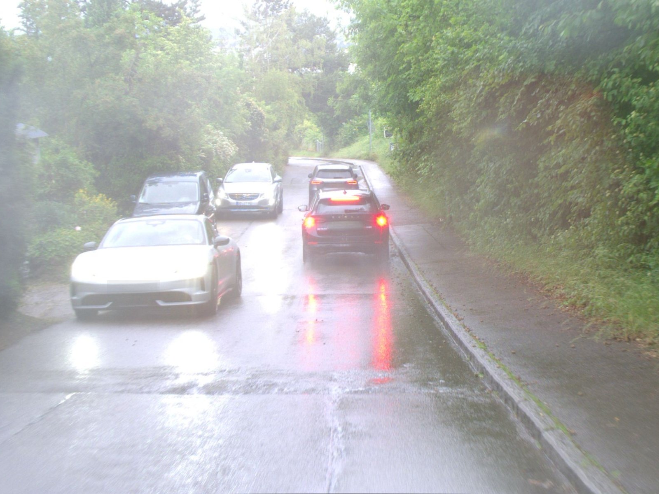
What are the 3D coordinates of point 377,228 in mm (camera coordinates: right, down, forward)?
(918, -356, 27301)

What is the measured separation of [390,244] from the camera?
1079 inches

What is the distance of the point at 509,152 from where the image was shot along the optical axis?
1013 inches

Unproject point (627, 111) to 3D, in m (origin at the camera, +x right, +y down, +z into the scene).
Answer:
(3.33, -1.50, 15.72)

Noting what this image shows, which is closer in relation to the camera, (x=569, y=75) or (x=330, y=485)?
(x=330, y=485)

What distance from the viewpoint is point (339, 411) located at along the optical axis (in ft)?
36.6

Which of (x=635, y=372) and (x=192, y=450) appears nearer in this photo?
(x=192, y=450)

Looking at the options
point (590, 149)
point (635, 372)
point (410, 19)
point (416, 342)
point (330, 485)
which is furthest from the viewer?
point (410, 19)

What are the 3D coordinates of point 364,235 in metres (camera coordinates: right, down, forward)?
(0.67, -0.22, 27.27)

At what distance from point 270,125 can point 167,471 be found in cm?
5014

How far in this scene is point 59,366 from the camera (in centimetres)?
1397

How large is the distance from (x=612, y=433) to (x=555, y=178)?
13.0 meters

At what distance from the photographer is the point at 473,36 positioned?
936 inches

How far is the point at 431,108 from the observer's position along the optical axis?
3026 cm

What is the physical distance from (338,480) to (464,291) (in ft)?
42.3

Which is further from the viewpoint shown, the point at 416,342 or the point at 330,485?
the point at 416,342

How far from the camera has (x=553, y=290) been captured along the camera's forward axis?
20131 mm

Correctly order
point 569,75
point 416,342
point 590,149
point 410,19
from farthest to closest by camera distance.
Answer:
point 410,19 → point 590,149 → point 569,75 → point 416,342

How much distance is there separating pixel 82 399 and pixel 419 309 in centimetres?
858

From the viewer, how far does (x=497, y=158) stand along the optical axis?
1036 inches

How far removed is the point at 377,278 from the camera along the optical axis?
2517 centimetres

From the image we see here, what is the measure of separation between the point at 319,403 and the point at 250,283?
10797 mm

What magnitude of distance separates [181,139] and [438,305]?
57.8ft
